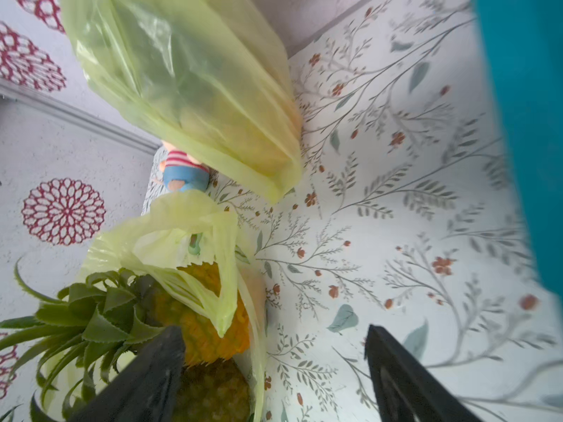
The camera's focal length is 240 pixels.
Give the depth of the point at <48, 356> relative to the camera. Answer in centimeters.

17.2 cm

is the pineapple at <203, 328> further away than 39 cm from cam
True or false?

false

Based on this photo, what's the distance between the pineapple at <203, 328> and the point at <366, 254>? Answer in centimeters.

16.7 cm

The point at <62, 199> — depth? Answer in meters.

0.619 m

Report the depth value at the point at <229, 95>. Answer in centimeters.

21.0 cm

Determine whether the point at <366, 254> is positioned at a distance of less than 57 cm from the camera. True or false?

true

